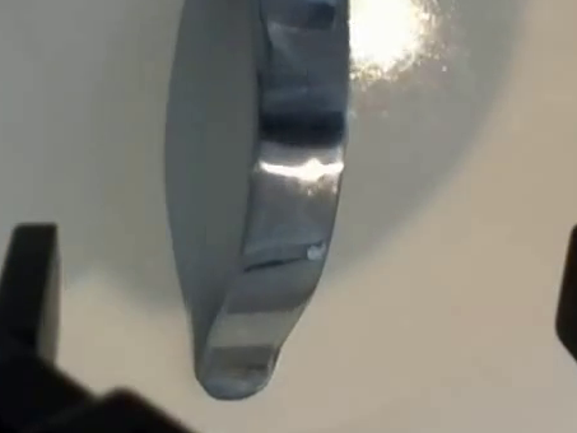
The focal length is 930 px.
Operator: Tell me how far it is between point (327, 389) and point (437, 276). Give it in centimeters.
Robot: roughly 4.7 cm
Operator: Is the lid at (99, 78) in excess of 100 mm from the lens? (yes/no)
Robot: yes
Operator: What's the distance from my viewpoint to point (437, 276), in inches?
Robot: roughly 10.6 in
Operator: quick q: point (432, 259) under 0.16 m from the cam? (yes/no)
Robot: no
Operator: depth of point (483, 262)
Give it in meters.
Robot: roughly 0.271 m
